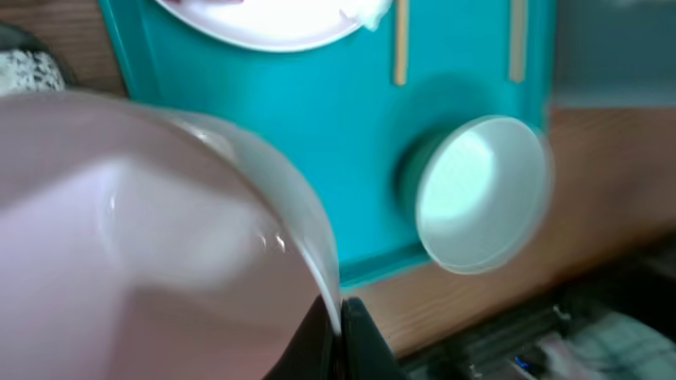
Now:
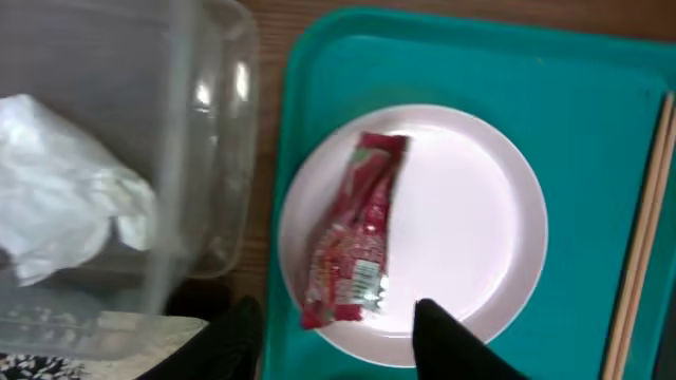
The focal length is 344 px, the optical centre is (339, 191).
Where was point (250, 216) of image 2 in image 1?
out of view
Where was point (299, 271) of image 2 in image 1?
out of view
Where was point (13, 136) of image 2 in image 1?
out of view
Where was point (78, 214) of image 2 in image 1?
out of view
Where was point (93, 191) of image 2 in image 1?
out of view
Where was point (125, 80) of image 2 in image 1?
out of view
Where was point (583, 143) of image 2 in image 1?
out of view
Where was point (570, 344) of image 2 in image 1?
[480, 36]
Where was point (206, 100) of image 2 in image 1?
out of view
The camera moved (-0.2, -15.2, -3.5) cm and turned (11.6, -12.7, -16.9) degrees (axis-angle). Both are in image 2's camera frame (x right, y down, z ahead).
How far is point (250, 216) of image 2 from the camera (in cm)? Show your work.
In image 1: out of view, so can't triangulate
Depth ≈ 25.1 cm
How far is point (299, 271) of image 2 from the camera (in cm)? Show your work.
In image 1: out of view, so can't triangulate
Depth ≈ 23.7 cm
